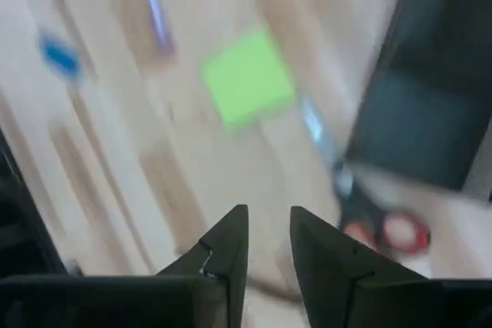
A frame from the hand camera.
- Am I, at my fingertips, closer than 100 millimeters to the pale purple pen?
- no
